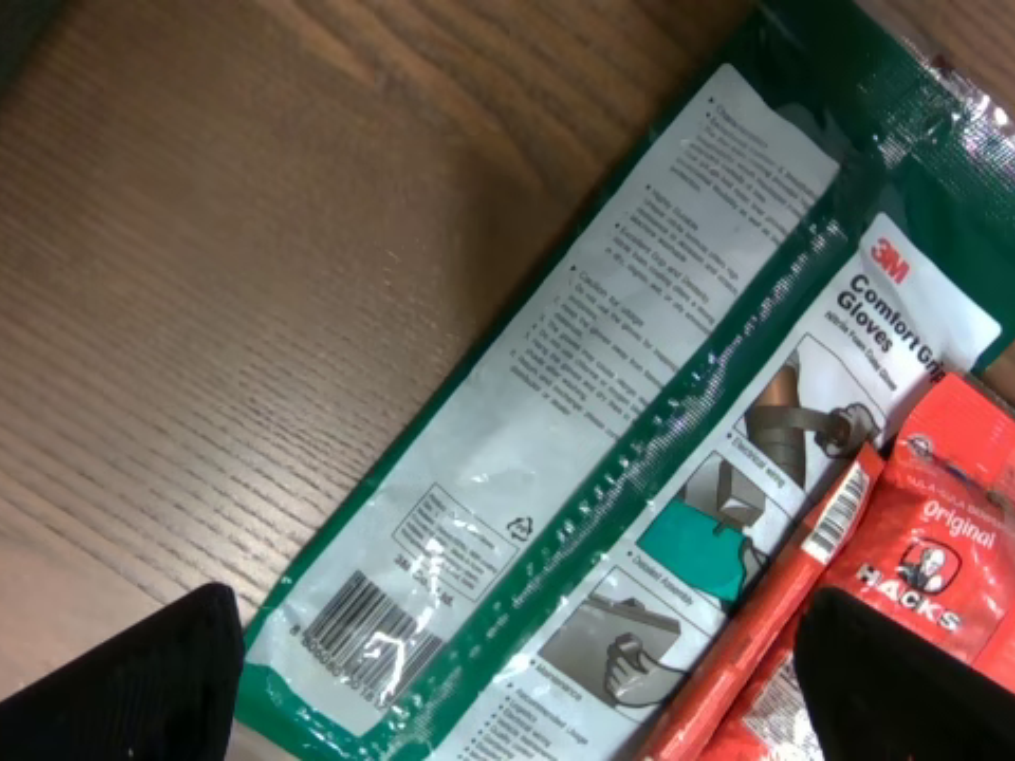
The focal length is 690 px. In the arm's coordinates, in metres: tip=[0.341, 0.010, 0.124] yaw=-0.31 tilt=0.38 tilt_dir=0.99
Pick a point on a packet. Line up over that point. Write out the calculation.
Packet: at (836, 233)
Going straight down, the gripper lands at: (471, 457)
Error right in the image ≈ 0.114 m
Error up in the image ≈ 0.070 m
Image right, in the arm's axes = (cos(yaw), sin(yaw)) = (cos(-0.31), sin(-0.31)) = (0.952, -0.305)
Image up, in the arm's axes = (-sin(yaw), cos(yaw)) = (0.305, 0.952)
Move = error right × image right + error up × image up = 0.114 × (0.952, -0.305) + 0.070 × (0.305, 0.952) = (0.130, 0.032) m
Goal = tip + move = (0.341, 0.010) + (0.130, 0.032) = (0.471, 0.042) m
Length of the move = √(0.130² + 0.032²) = 0.134 m
Lined up already (within 0.02 m)? 0.134 ≥ 0.02, so no
